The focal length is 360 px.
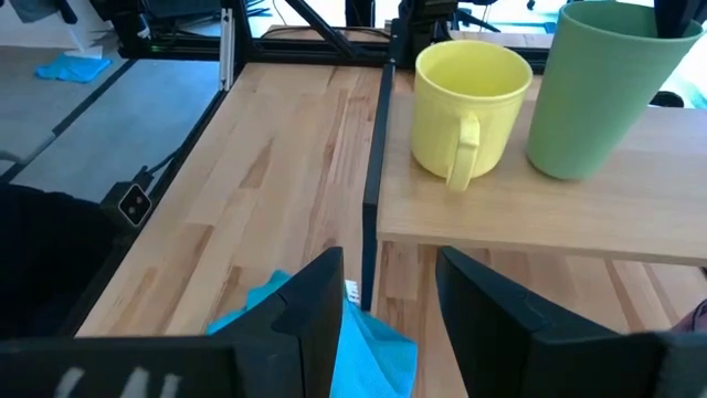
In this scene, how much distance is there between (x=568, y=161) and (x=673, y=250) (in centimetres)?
9.8

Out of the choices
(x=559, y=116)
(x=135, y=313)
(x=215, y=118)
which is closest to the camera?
(x=559, y=116)

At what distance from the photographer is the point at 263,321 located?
6.1cm

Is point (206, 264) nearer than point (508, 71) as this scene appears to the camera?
No

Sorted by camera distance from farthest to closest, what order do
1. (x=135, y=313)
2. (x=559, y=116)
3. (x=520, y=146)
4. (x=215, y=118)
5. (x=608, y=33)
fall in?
(x=215, y=118) > (x=135, y=313) > (x=520, y=146) > (x=559, y=116) > (x=608, y=33)

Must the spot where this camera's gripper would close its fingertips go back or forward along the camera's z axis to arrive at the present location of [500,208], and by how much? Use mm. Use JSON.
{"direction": "forward", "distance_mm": 186}

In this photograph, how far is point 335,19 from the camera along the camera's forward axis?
93.1 centimetres

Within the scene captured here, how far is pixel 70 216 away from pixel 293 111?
496mm

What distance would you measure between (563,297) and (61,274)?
0.778 metres

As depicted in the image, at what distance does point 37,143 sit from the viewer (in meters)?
1.929

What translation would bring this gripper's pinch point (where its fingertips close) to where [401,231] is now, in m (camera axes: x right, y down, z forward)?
(0.021, 0.006, 0.172)

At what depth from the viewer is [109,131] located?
2000mm

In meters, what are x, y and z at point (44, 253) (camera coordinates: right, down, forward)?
(-0.570, 0.095, 0.636)

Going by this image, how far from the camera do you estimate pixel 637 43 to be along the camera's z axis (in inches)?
8.60

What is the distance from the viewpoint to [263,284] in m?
0.411

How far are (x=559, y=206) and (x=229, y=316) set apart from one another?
0.328m

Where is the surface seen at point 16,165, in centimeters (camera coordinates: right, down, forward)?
(-172.8, -17.7, 177.0)

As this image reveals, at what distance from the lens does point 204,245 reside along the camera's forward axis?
1.477 ft

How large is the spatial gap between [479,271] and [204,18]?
327.3cm

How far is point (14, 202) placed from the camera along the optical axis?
2.327ft

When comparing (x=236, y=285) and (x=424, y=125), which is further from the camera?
(x=236, y=285)

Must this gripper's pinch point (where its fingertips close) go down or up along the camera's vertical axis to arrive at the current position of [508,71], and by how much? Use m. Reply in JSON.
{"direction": "up", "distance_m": 0.122}

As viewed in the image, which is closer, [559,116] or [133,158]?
[559,116]

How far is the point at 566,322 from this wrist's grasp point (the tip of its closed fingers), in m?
0.053

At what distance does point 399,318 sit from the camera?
1.268ft

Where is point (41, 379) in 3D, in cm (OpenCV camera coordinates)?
(-3.2, 1.8, 3.5)

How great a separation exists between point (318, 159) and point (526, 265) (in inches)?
12.78
